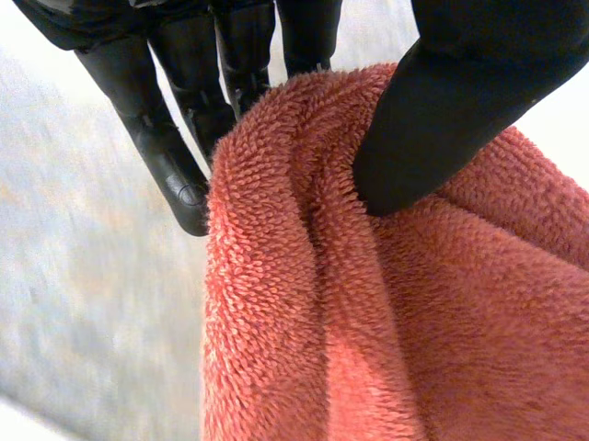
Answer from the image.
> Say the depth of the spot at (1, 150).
0.489 m
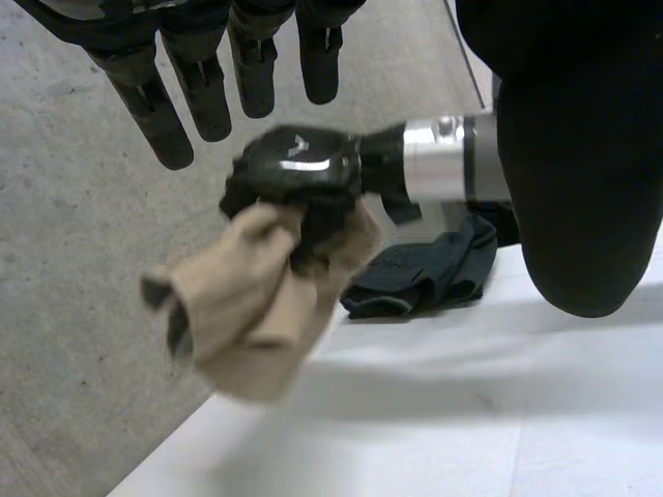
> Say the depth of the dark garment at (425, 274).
0.607 m
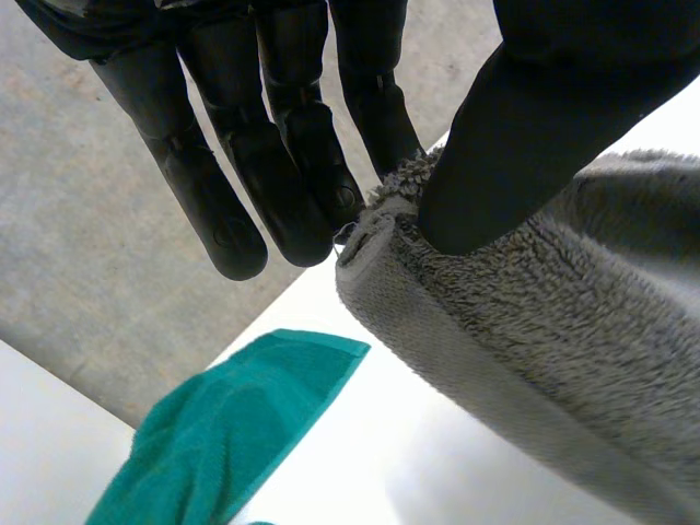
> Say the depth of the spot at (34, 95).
0.543 m
